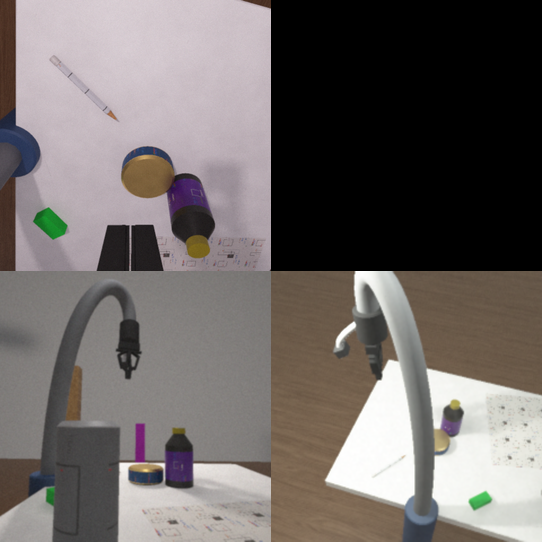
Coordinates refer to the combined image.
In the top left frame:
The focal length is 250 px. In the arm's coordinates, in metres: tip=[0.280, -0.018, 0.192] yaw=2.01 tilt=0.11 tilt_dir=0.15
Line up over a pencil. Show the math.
Pencil: at (81, 86)
Where the gripper would land: (138, 67)
Offset right in the image: about -0.079 m
Offset up in the image: about -0.027 m
Image right, in the arm's axes = (cos(yaw), sin(yaw)) = (cos(2.01), sin(2.01)) = (-0.425, 0.905)
Image up, in the arm's axes = (-sin(yaw), cos(yaw)) = (-0.905, -0.425)
Move = offset right * image right + offset up * image up = -0.079 * (-0.425, 0.905) + (-0.027) * (-0.905, -0.425) = (0.058, -0.060) m
Goal = tip + move = (0.280, -0.018) + (0.058, -0.060) = (0.338, -0.078) m
Length of the move = sqrt(0.058^2 + (-0.060)^2) = 0.083 m
Lined up before the move (within 0.02 m)? 0.083 >= 0.02, so no
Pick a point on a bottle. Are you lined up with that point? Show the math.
Bottle: at (191, 214)
Where the gripper would land: (138, 67)
Offset right in the image: about 0.077 m
Offset up in the image: about -0.182 m
Image right, in the arm's axes = (cos(yaw), sin(yaw)) = (cos(2.01), sin(2.01)) = (-0.425, 0.905)
Image up, in the arm's axes = (-sin(yaw), cos(yaw)) = (-0.905, -0.425)
Move = offset right * image right + offset up * image up = 0.077 * (-0.425, 0.905) + (-0.182) * (-0.905, -0.425) = (0.132, 0.147) m
Goal = tip + move = (0.280, -0.018) + (0.132, 0.147) = (0.412, 0.129) m
Length of the move = sqrt(0.132^2 + 0.147^2) = 0.198 m
Lined up (within 0.02 m)? 0.198 >= 0.02, so no
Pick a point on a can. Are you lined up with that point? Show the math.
Can: at (147, 172)
Where the gripper would land: (138, 67)
Offset right in the image: about 0.017 m
Offset up in the image: about -0.153 m
Image right, in the arm's axes = (cos(yaw), sin(yaw)) = (cos(2.01), sin(2.01)) = (-0.425, 0.905)
Image up, in the arm's axes = (-sin(yaw), cos(yaw)) = (-0.905, -0.425)
Move = offset right * image right + offset up * image up = 0.017 * (-0.425, 0.905) + (-0.153) * (-0.905, -0.425) = (0.131, 0.080) m
Goal = tip + move = (0.280, -0.018) + (0.131, 0.080) = (0.411, 0.062) m
Length of the move = sqrt(0.131^2 + 0.080^2) = 0.153 m
Lined up (within 0.02 m)? 0.153 >= 0.02, so no
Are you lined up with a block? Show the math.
Block: at (50, 223)
Where the gripper would land: (138, 67)
Offset right in the image: about -0.156 m
Offset up in the image: about -0.282 m
Image right, in the arm's axes = (cos(yaw), sin(yaw)) = (cos(2.01), sin(2.01)) = (-0.425, 0.905)
Image up, in the arm's axes = (-sin(yaw), cos(yaw)) = (-0.905, -0.425)
Move = offset right * image right + offset up * image up = -0.156 * (-0.425, 0.905) + (-0.282) * (-0.905, -0.425) = (0.322, -0.021) m
Goal = tip + move = (0.280, -0.018) + (0.322, -0.021) = (0.602, -0.039) m
Length of the move = sqrt(0.322^2 + (-0.021)^2) = 0.323 m
Lined up (within 0.02 m)? 0.323 >= 0.02, so no
